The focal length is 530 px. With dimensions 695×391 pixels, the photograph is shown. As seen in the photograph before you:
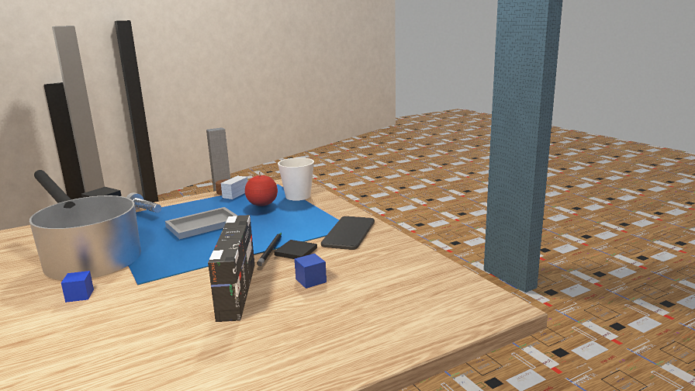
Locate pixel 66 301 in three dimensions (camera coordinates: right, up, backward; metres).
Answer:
(-0.440, -0.166, -0.837)

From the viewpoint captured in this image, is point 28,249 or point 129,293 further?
point 28,249

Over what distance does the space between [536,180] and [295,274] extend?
1663 mm

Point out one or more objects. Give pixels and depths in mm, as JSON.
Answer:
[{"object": "block", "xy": [310, 271], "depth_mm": 849}, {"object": "cup", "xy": [296, 178], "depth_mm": 1233}, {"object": "cube", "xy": [77, 286], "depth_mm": 833}, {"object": "phone", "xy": [347, 233], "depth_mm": 1045}]

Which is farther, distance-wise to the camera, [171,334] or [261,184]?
[261,184]

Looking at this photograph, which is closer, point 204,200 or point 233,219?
point 233,219

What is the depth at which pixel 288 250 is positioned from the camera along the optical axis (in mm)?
968

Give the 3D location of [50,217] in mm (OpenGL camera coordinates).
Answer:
(-546, -41, -984)

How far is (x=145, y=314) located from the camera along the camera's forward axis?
795 mm

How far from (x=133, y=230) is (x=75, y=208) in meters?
0.151

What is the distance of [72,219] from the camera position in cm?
101.9

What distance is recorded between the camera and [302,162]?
129.8 cm

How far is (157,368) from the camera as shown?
2.200 feet

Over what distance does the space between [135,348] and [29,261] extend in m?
0.422

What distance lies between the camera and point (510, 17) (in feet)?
7.285

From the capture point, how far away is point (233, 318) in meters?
0.767

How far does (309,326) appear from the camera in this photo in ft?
2.454

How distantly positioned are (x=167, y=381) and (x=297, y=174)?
652 mm
